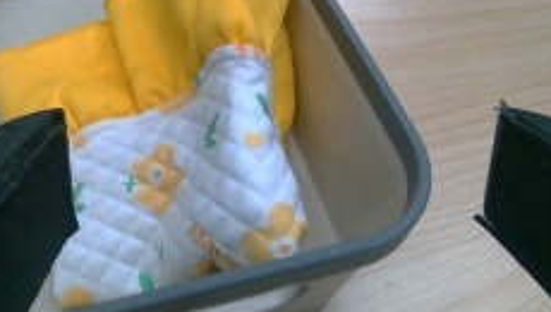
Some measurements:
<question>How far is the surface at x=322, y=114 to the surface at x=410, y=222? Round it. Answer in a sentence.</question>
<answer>distance from the surface at x=322, y=114 to the surface at x=410, y=222 is roughly 0.09 m</answer>
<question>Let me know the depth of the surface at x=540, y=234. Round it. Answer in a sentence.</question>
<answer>Seen from the camera, the surface at x=540, y=234 lies at a depth of 0.09 m.</answer>
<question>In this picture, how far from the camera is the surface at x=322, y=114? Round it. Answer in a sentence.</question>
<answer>The estimated depth of the surface at x=322, y=114 from the camera is 0.26 m.</answer>
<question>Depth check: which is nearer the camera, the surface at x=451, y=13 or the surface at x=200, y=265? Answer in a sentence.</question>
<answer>The nearer to the camera, of the surface at x=451, y=13 and the surface at x=200, y=265, is the surface at x=200, y=265.</answer>
